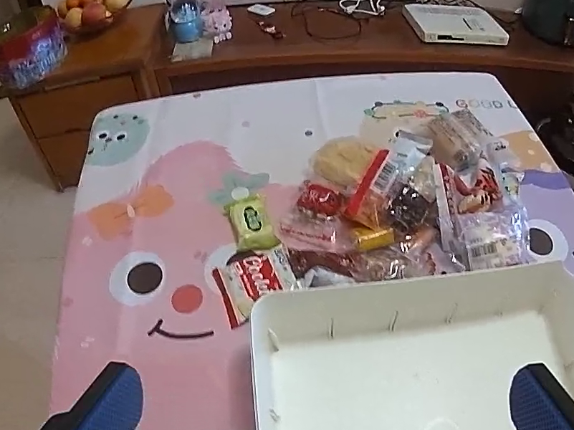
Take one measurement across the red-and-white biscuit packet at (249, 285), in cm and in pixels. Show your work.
True span ~ 7.8 cm
Endpoints: (222, 299), (290, 265)
Apparent span = sqrt((290 - 222)**2 + (299 - 265)**2) = 76 px
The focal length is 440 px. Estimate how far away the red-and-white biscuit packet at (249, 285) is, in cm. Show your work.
Distance from the camera = focal length * true span / apparent span = 440 * 7.8 / 76 = 45.2 cm
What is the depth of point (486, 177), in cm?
45.3
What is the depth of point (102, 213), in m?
0.503
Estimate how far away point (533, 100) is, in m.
1.458
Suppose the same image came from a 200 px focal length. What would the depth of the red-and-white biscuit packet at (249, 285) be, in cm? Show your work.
Distance from the camera = focal length * true span / apparent span = 200 * 7.8 / 76 = 20.5 cm
